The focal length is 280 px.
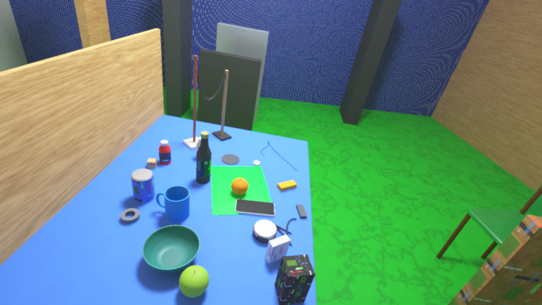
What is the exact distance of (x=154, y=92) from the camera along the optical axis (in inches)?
58.01

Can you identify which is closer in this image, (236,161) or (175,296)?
(175,296)

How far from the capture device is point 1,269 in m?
0.739

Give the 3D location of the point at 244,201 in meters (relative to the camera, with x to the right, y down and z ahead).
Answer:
(-0.107, 0.197, 1.099)

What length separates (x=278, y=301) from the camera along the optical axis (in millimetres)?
783

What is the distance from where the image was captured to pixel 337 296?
1.600 m

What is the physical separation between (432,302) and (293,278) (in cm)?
144.4

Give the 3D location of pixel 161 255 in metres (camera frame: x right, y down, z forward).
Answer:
(-0.337, 0.317, 0.845)

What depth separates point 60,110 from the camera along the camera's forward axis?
85.7cm

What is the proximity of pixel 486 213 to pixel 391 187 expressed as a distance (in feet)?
3.046

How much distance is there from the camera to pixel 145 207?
3.301 ft

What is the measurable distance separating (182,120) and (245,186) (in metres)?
0.726

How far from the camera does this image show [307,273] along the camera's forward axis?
0.727m

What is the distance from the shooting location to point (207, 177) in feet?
3.788

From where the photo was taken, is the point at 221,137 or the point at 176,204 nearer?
the point at 176,204

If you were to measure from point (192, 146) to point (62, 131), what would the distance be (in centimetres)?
56.2

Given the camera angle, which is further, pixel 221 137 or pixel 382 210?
pixel 382 210

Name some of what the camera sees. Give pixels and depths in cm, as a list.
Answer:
- can [264, 231]: 95.4 cm
- bottle [164, 153]: 119.8 cm
- bowl [171, 248]: 87.3 cm
- block [287, 185]: 121.6 cm
